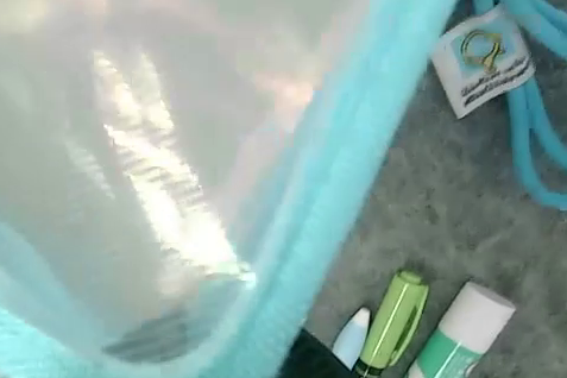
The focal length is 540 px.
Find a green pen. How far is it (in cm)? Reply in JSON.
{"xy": [394, 323], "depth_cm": 21.5}
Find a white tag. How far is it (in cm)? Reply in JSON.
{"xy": [483, 62], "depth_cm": 18.8}
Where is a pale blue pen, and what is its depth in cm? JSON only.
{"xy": [350, 338], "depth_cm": 21.9}
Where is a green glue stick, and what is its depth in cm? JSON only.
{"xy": [449, 361], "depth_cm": 21.4}
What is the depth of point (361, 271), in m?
0.216
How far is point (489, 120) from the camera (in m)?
0.195
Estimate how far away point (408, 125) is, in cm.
19.6
